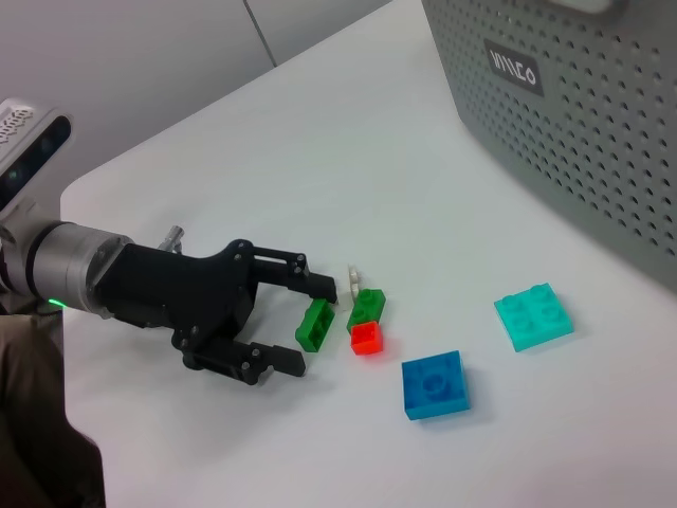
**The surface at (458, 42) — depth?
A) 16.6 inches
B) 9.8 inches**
A

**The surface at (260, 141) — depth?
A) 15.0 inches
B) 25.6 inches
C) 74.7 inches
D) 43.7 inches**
B

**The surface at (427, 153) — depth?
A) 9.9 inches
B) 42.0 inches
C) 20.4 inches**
C

